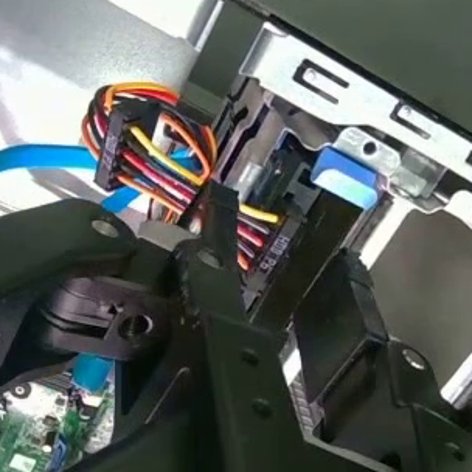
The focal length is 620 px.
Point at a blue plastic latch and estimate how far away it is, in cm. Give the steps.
Location: (337, 174)
Edges: (317, 163), (378, 194)
Size in the image = sqrt((378 - 317)**2 + (194 - 163)**2) = 68 px
True size ~ 1.7 cm
Distance = focal length * true size / size in the image = 620 * 1.7 / 68 = 15.5 cm
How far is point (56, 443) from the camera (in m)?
0.357
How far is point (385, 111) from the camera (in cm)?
13.7
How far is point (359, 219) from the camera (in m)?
0.167
